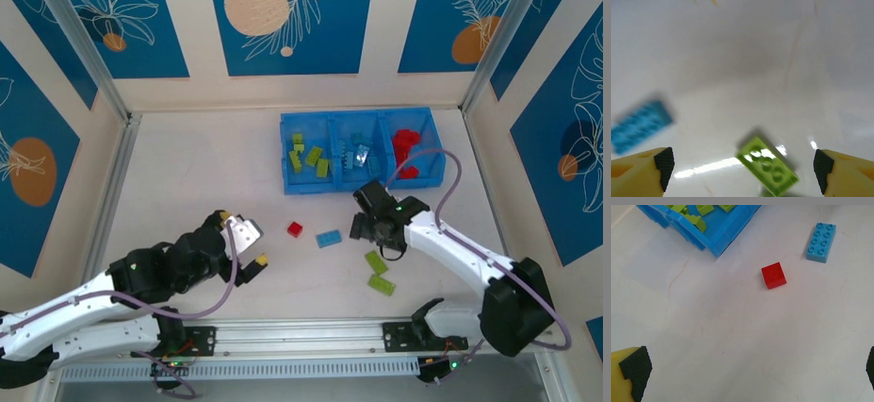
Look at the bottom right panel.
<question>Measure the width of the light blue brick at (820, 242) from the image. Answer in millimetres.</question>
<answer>34 millimetres.</answer>
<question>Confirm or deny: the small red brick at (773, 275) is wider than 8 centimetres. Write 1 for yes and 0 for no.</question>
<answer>0</answer>
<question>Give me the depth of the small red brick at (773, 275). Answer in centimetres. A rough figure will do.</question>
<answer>34 centimetres.</answer>
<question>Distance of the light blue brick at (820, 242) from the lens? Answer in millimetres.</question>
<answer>351 millimetres.</answer>
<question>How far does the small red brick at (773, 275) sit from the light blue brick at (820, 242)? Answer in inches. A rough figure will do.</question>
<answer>4 inches.</answer>
